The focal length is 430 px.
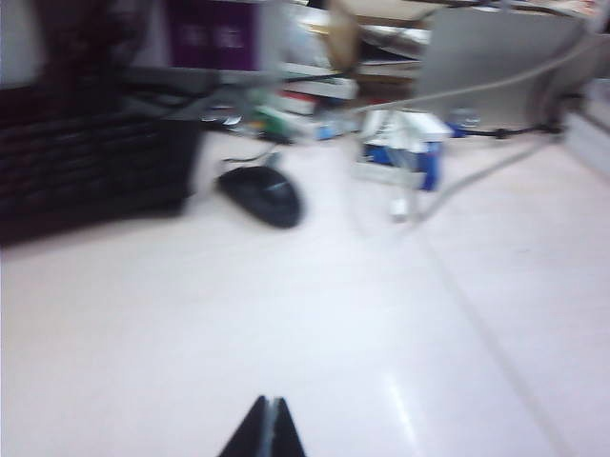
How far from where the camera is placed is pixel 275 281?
367 millimetres

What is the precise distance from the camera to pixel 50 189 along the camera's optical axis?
37.0cm

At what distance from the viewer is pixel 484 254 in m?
0.423

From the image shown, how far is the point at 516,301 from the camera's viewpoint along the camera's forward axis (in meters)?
0.373

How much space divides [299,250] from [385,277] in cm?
8.2

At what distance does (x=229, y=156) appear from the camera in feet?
1.749

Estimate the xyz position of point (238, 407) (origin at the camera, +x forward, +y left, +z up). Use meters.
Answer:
(0.273, 0.047, -0.112)

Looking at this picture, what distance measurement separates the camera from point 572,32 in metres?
0.627

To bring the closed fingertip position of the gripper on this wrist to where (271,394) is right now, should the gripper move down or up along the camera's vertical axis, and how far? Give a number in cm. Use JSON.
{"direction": "down", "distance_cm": 7.0}

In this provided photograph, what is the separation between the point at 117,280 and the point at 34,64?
0.349 m

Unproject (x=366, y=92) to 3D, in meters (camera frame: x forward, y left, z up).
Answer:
(0.692, -0.085, 0.219)

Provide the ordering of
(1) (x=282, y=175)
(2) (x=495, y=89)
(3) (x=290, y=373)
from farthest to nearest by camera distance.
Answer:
(2) (x=495, y=89) > (1) (x=282, y=175) > (3) (x=290, y=373)

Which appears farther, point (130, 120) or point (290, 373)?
point (130, 120)

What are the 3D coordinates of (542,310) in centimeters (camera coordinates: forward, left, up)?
(36.7, -19.4, -6.9)

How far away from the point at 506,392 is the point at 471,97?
1.634 feet

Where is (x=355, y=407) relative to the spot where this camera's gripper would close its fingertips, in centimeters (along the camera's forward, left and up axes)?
(18.5, -3.6, -7.7)

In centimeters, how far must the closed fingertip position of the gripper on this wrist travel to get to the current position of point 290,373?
21.0

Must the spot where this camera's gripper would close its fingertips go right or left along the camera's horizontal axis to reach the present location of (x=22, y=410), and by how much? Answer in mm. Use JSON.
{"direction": "left", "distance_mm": 165}

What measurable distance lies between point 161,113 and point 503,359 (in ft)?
1.580

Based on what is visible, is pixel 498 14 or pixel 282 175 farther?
pixel 498 14

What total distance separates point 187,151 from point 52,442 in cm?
33.9

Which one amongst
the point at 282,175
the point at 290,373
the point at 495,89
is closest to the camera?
the point at 290,373

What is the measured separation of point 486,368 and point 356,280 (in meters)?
0.121

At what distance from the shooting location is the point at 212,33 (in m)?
0.526

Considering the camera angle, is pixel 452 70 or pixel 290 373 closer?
pixel 290 373

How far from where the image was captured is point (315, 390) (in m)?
0.287

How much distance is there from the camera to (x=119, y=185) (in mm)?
390
